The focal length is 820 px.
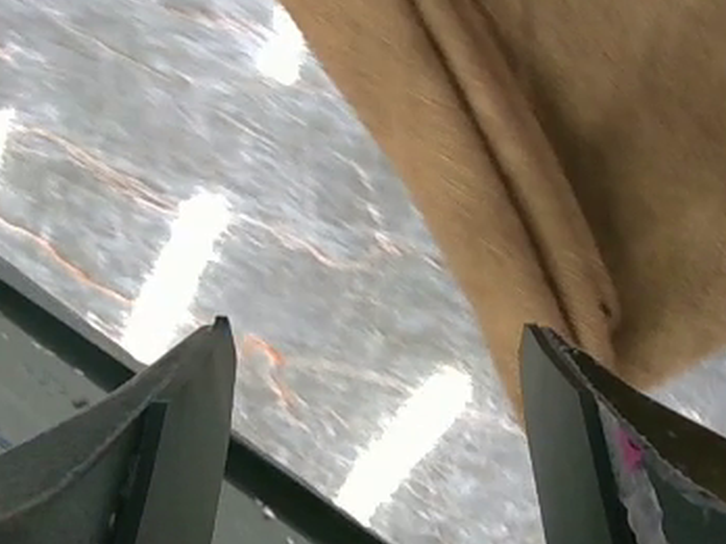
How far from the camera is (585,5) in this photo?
171mm

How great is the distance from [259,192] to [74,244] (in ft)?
0.256

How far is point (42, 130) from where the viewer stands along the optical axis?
255mm

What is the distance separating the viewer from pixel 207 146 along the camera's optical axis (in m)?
0.235

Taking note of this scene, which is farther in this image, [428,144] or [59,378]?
[59,378]

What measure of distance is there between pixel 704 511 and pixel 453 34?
0.130m

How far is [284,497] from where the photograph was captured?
29.8 centimetres

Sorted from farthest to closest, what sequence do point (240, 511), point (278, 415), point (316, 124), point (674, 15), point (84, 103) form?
point (240, 511) > point (278, 415) > point (84, 103) > point (316, 124) > point (674, 15)

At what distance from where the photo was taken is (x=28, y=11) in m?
0.236

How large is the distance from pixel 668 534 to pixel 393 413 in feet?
0.613

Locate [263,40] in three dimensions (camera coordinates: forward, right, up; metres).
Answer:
(0.213, -0.026, 0.061)

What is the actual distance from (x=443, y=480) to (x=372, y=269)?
0.252 ft

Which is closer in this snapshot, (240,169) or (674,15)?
(674,15)

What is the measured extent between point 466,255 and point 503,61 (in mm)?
47

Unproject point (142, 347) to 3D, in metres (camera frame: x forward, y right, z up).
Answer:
(0.286, -0.076, -0.026)

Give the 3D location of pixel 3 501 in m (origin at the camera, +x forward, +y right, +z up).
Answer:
(0.076, -0.033, -0.021)

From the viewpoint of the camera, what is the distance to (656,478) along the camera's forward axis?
0.080 metres

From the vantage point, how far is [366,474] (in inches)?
10.86

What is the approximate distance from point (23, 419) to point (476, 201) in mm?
225

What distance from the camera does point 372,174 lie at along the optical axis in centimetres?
22.0

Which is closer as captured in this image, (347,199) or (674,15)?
(674,15)

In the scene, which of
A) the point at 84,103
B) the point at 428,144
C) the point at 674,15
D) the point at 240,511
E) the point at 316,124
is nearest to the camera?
the point at 674,15

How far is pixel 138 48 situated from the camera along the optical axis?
0.228 meters
